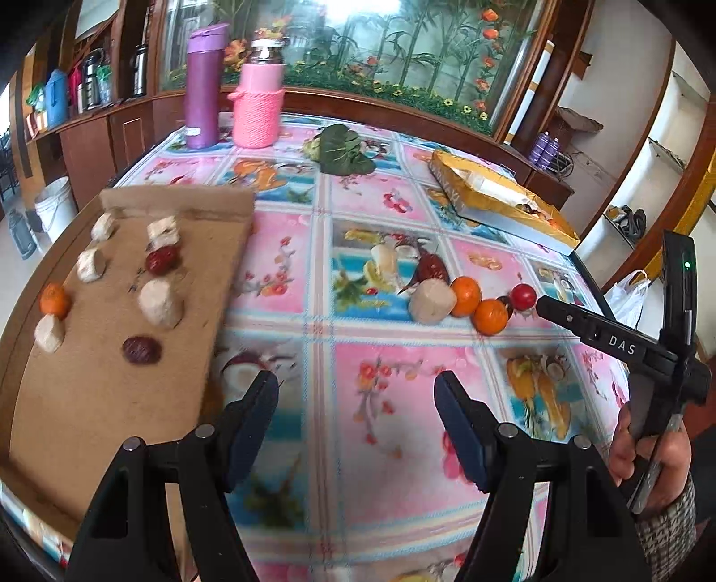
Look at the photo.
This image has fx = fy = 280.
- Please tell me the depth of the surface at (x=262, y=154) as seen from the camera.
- Roughly 0.37 meters
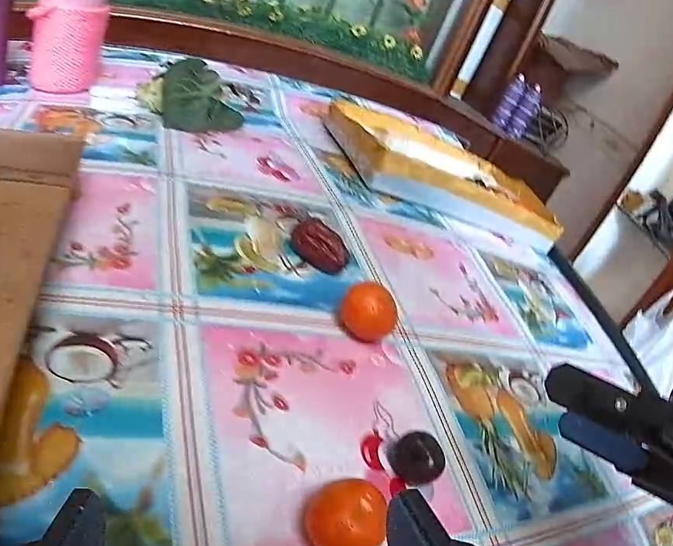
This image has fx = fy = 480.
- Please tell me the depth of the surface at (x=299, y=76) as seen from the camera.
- Roughly 1.36 meters
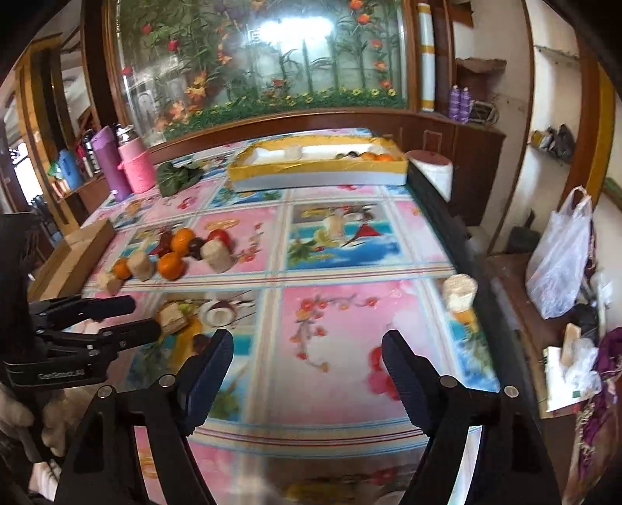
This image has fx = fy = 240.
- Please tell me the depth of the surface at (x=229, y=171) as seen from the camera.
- Roughly 0.35 meters
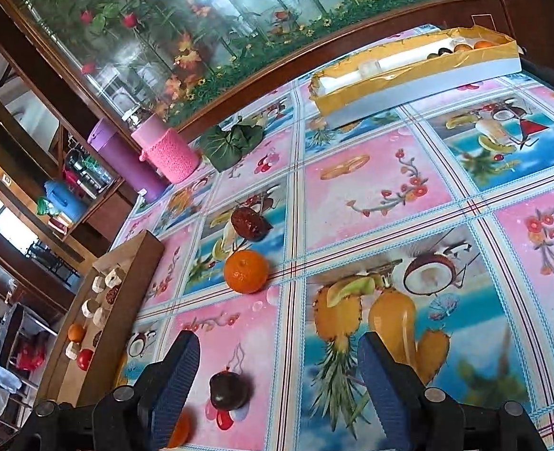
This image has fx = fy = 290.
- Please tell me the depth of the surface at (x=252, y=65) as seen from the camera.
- Roughly 1.25 meters
